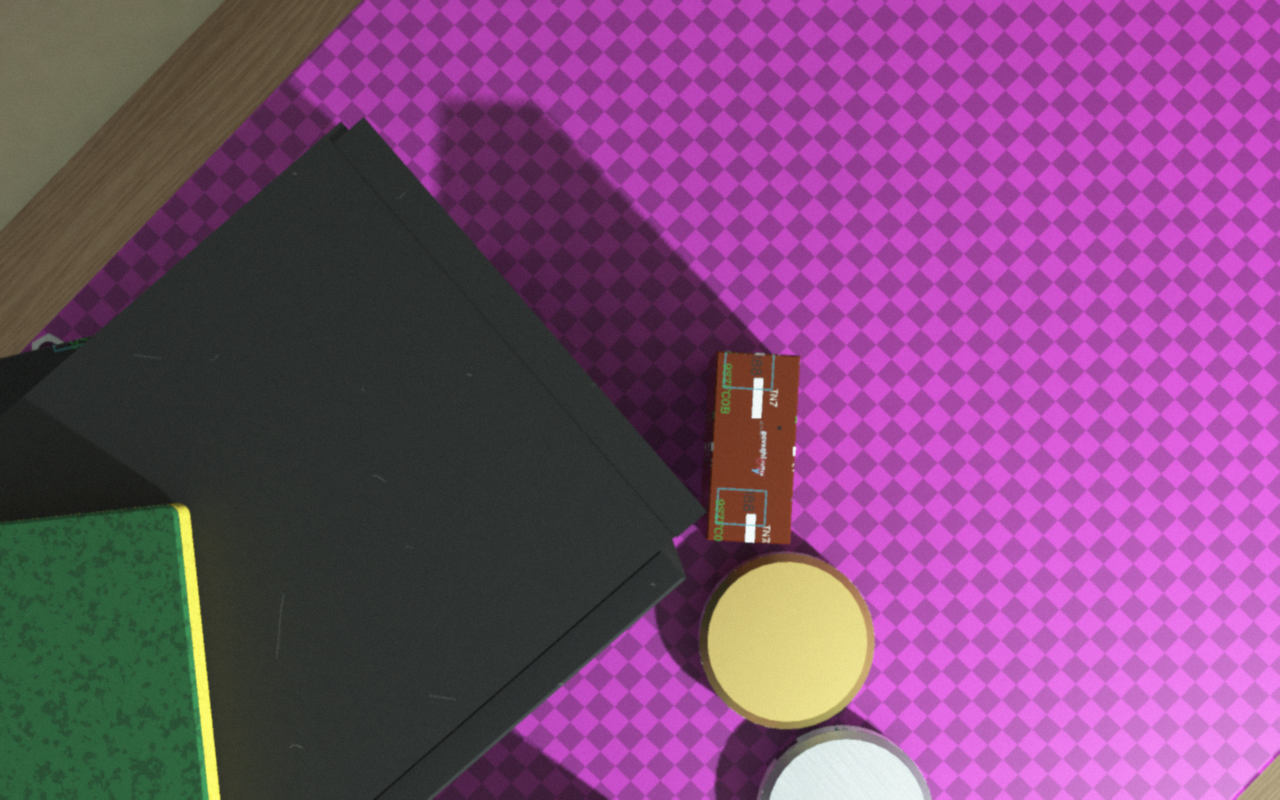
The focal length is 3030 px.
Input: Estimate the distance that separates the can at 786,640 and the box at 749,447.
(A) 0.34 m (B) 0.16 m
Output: B
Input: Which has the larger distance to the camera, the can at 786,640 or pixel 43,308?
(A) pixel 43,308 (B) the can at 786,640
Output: A
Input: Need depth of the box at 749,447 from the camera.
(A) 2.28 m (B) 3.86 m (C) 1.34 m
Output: C
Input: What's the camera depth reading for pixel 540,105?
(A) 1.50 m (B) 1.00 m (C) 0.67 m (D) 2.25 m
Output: A
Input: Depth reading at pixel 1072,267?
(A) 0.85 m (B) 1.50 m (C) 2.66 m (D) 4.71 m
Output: B
